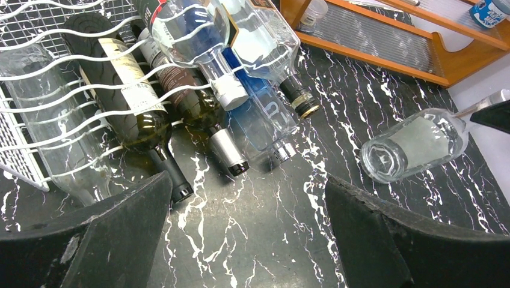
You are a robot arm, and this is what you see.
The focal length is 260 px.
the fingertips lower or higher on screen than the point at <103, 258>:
Higher.
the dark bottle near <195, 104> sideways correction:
Left 7.6 cm.
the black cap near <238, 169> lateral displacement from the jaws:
Left 1.4 cm.
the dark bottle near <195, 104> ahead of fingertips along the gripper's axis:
20.3 cm.
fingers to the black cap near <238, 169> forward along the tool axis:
13.0 cm.
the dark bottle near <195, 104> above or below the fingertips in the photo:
Above.
